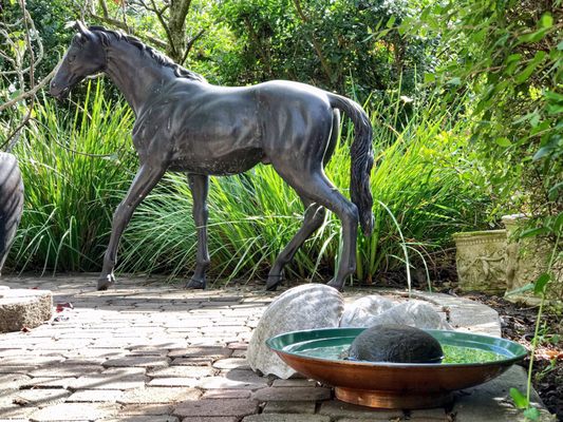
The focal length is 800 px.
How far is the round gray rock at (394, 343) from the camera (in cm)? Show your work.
Opposite edges: (348, 349), (443, 353)
Real size ≈ 34.6 cm
Size in pixels = √((443 - 348)² + (353 - 349)²) = 95 px
Distance = focal length × real size / size in pixels = 800 × 34.6 / 95 = 291.4 cm
